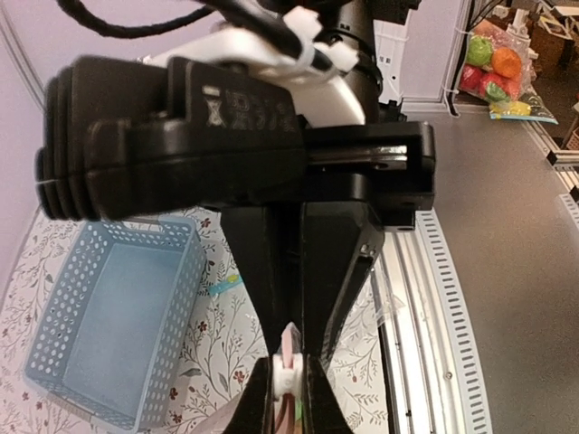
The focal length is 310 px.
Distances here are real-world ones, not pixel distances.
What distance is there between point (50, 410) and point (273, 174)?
544 mm

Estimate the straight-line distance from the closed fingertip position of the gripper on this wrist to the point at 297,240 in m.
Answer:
0.049

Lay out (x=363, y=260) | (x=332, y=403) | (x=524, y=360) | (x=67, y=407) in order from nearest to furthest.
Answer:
(x=332, y=403) → (x=363, y=260) → (x=67, y=407) → (x=524, y=360)

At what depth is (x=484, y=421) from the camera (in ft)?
0.913

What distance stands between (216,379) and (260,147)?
386 mm

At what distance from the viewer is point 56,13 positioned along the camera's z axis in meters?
0.444

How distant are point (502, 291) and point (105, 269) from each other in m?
0.647

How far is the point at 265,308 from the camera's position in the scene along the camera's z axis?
0.113 metres

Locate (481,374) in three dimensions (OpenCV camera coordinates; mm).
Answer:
(261, 217, 318)

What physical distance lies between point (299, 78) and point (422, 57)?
698 mm

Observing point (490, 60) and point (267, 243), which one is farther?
point (490, 60)

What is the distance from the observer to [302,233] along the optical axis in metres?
0.101

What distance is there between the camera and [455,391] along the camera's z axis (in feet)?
1.025

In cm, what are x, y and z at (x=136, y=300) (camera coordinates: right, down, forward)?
(-23.3, 13.6, 42.7)

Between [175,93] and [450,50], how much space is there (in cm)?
75.8

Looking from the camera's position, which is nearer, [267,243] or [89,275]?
[267,243]

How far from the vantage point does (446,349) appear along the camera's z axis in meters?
0.348

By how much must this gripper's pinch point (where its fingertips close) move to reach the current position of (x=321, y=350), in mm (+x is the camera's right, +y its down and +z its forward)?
(13, 0, 14)

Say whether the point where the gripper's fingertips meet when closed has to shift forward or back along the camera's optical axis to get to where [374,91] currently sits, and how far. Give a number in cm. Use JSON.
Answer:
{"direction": "forward", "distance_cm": 3.5}

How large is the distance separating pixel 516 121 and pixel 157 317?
0.908 m

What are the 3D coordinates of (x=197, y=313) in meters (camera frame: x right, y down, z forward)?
(-0.127, 0.143, 0.414)

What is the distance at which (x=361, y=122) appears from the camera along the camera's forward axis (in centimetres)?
10.3

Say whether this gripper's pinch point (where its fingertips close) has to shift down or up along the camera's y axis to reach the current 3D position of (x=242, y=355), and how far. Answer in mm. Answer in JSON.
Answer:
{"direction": "down", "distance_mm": 136}

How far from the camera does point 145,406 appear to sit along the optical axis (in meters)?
0.270

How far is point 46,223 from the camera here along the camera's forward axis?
1.786 feet

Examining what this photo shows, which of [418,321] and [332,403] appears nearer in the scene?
[332,403]

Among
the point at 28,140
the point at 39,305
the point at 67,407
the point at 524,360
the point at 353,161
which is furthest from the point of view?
the point at 28,140
